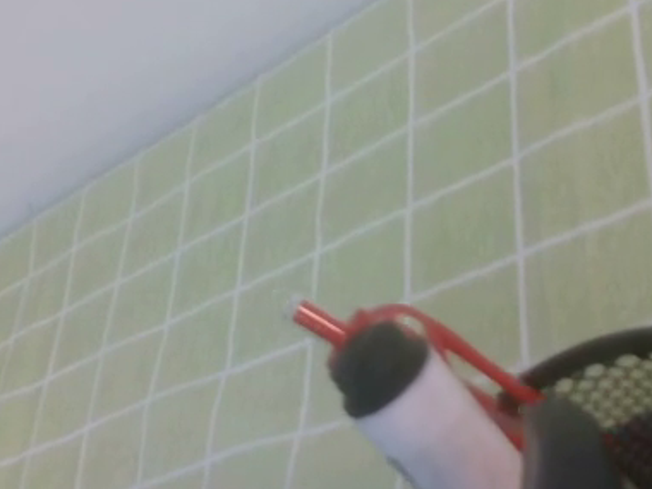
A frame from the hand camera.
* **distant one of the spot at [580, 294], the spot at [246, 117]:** spot at [246, 117]
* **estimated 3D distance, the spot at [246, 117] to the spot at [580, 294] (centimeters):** 23.1
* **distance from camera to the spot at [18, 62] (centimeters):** 52.1
